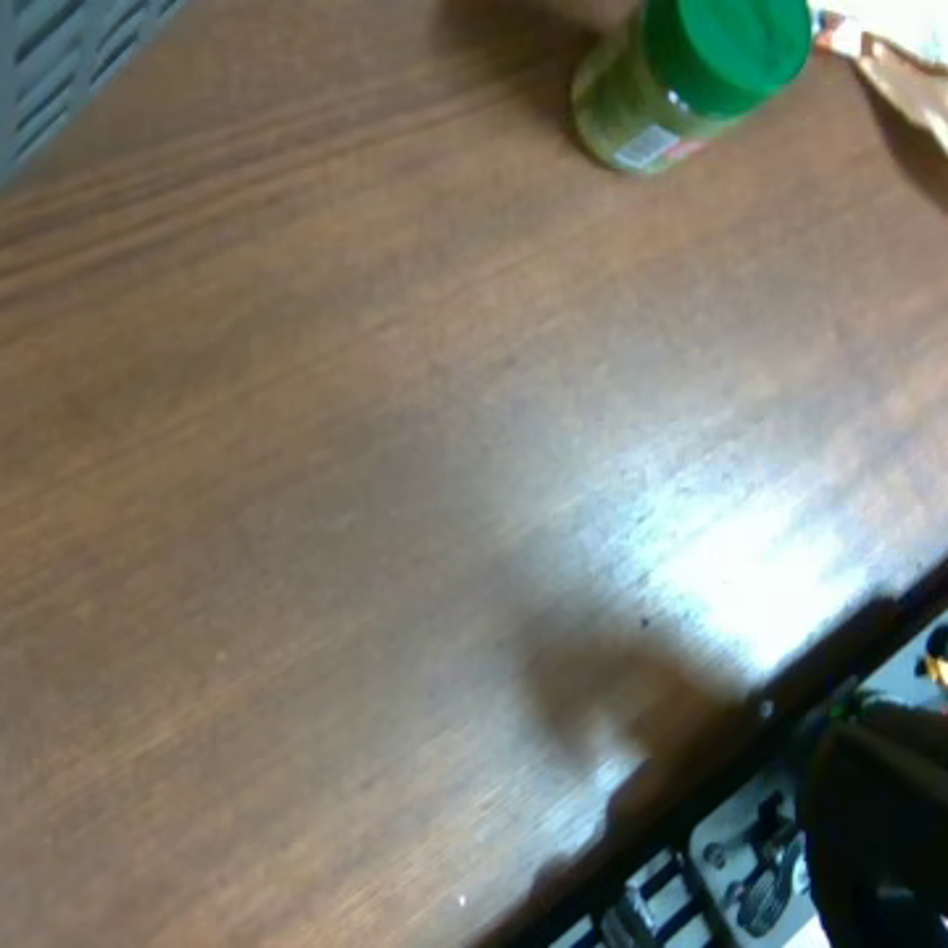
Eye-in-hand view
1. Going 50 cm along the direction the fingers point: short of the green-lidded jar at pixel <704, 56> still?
No.
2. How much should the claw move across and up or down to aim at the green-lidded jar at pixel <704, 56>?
Right 12.3 cm, up 7.3 cm.
